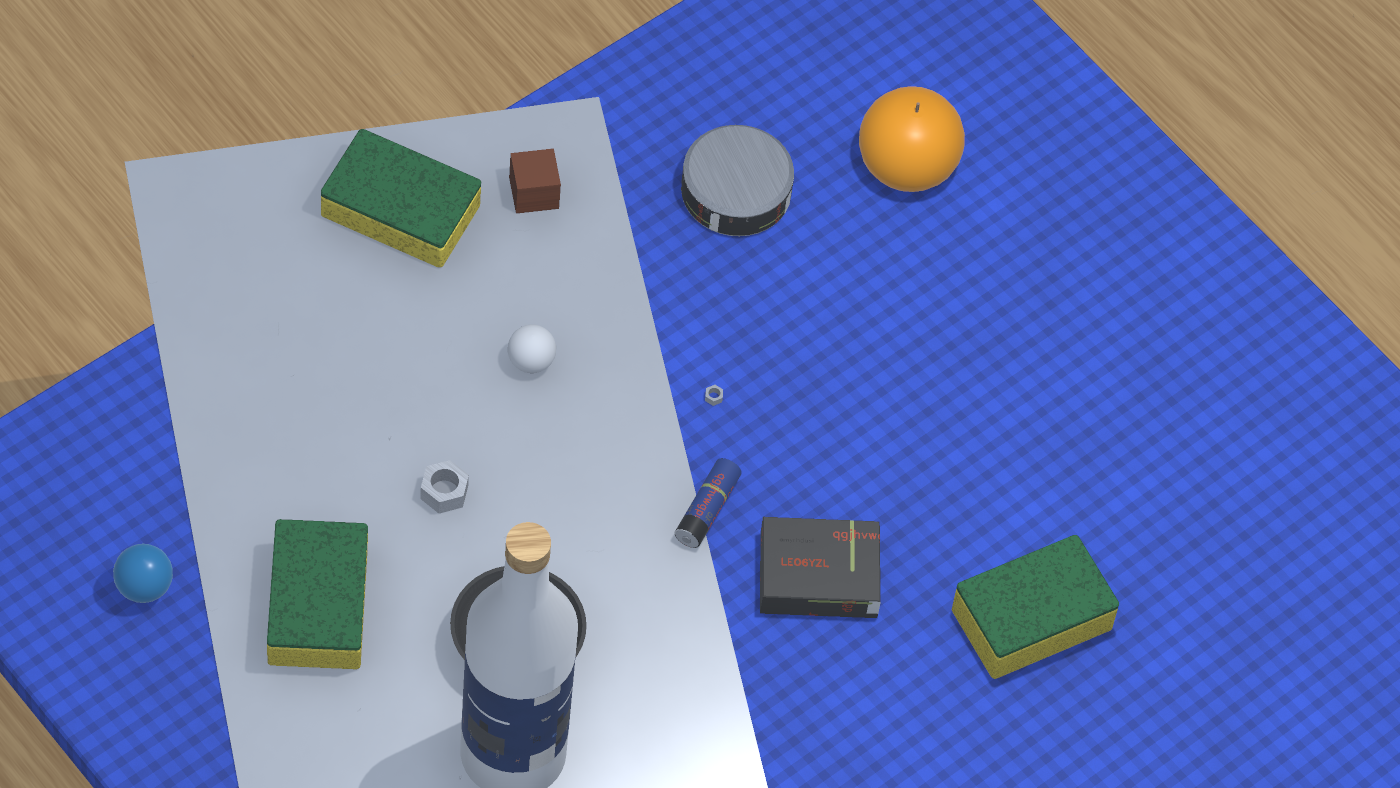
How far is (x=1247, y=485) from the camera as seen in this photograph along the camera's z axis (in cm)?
364.4

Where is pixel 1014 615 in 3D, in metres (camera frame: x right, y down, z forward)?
(0.228, 0.160, 3.528)

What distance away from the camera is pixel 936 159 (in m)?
3.71

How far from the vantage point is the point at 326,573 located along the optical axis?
11.520 ft

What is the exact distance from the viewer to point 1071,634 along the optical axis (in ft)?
11.62

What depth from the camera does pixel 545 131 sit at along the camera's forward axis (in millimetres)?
3769

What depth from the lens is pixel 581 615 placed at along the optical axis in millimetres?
3514

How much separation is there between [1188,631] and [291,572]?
2.158ft

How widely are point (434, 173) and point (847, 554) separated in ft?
1.46

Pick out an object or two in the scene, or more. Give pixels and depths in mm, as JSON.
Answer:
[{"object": "cube", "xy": [534, 181], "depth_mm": 3703}, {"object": "box", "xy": [820, 567], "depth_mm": 3553}]

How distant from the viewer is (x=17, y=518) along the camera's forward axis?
3560mm

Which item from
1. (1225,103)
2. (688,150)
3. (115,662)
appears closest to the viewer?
(115,662)

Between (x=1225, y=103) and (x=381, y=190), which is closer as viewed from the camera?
(x=381, y=190)

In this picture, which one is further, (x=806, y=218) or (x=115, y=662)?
(x=806, y=218)

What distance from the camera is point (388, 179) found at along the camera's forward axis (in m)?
3.69

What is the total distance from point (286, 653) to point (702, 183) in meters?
0.51

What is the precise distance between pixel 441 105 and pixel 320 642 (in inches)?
44.34

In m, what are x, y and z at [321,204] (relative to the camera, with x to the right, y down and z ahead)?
(-0.287, -0.144, 3.699)
